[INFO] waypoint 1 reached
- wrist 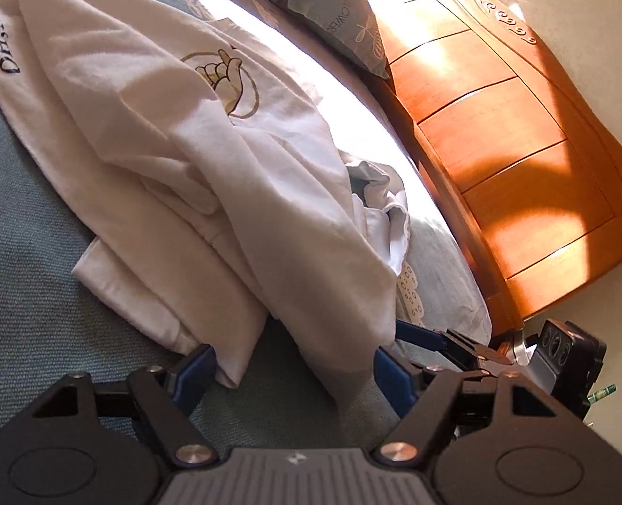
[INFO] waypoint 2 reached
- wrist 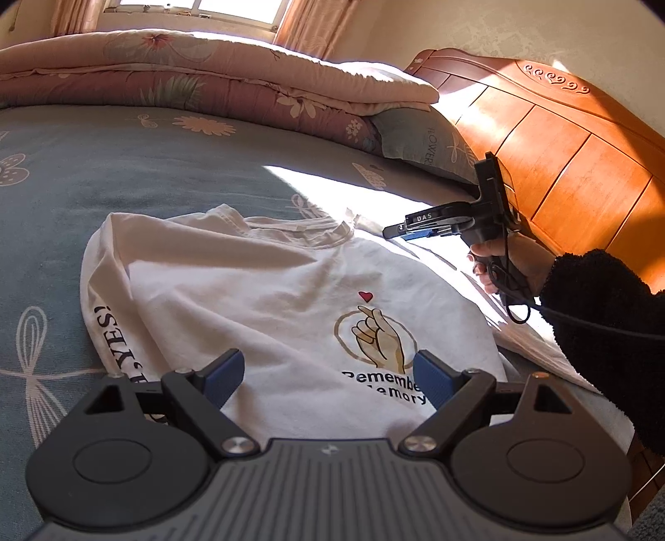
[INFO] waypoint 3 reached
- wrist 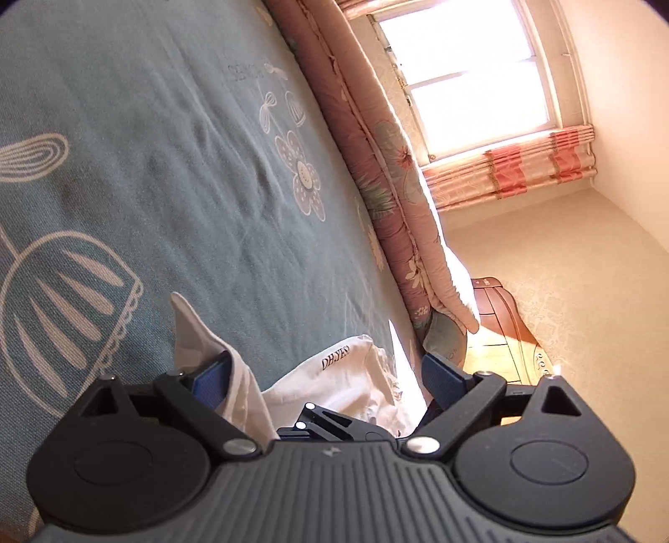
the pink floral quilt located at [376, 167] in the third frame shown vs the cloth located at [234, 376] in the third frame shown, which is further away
The pink floral quilt.
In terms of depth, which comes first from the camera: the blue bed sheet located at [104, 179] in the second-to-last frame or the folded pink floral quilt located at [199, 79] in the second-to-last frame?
The blue bed sheet.
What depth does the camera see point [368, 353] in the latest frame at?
538 millimeters.
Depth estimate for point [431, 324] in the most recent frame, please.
1291 millimeters.
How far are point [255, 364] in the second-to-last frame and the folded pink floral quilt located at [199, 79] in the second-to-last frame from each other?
788 millimeters.
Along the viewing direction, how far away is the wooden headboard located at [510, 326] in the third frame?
1630 millimeters.
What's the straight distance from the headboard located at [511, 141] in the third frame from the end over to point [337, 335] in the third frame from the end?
925 millimeters.
